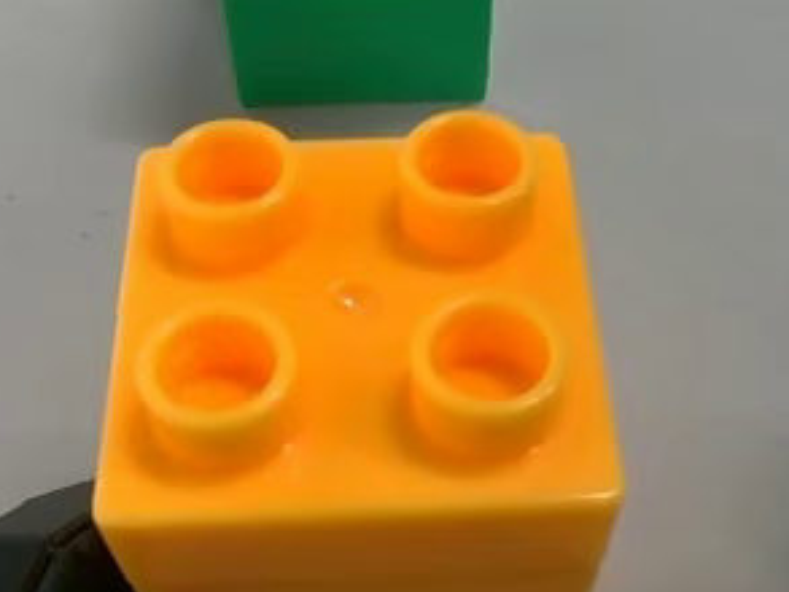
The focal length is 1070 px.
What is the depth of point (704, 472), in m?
0.10
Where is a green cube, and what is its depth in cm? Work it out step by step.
Position in the image: (356, 33)
Opposite edges: (231, 39), (489, 33)
Span in the image = √((489 - 231)² + (39 - 33)²) = 258 px
True span ≈ 2.9 cm
Depth = focal length · true span / span in the image = 1070 · 2.9 / 258 = 12.0 cm
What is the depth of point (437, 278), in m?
0.07
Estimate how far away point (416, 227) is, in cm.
7.5
